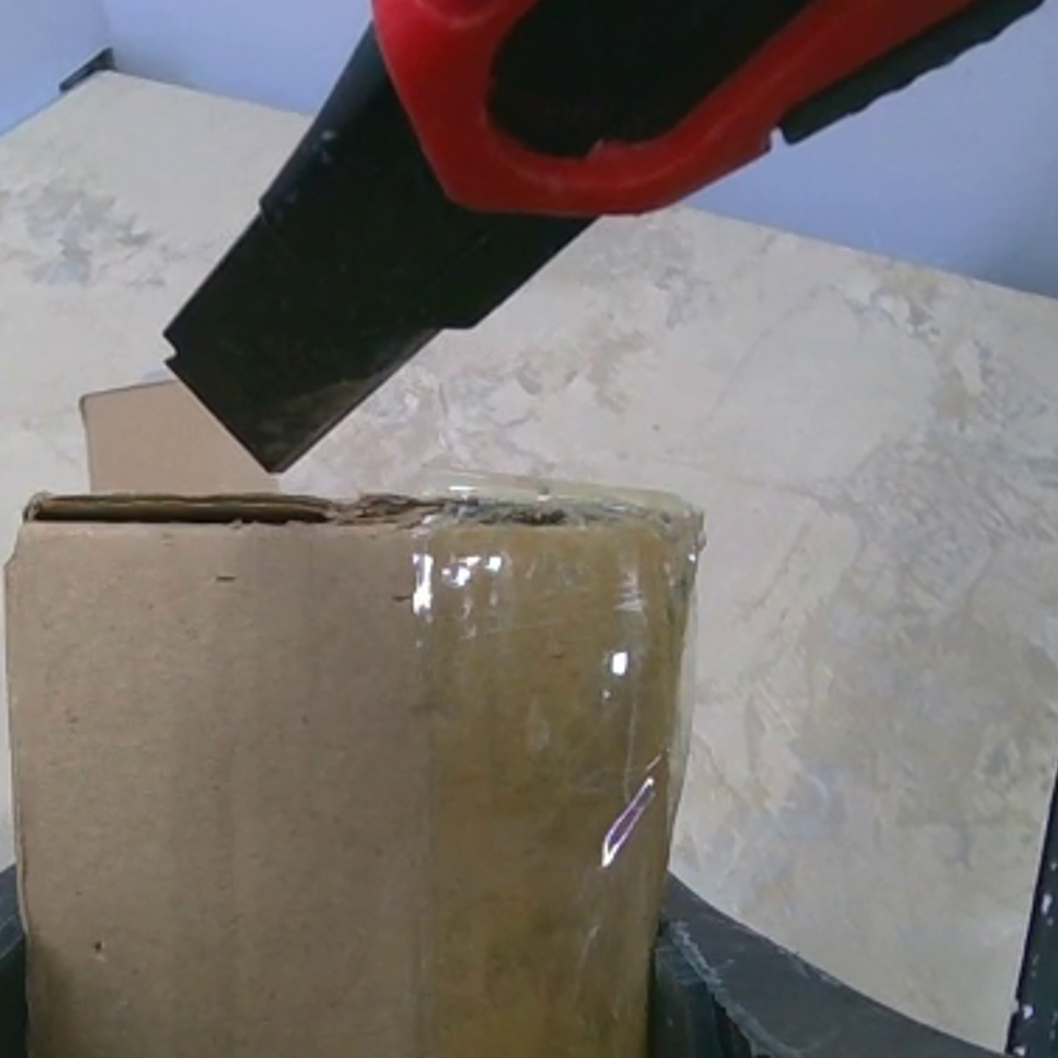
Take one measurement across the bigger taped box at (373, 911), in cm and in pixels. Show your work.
Physical span ≈ 5.8 cm
Opposite edges: (26, 911), (657, 911)
Span in pixels = 657 − 26 = 631 px
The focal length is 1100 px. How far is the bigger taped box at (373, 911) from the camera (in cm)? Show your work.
Distance from the camera = focal length × physical span / span in pixels = 1100 × 5.8 / 631 = 10.1 cm
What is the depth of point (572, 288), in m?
0.61
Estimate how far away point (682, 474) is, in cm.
51.3
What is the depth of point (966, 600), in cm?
46.2
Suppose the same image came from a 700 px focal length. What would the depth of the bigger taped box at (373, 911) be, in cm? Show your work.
Distance from the camera = focal length × physical span / span in pixels = 700 × 5.8 / 631 = 6.4 cm
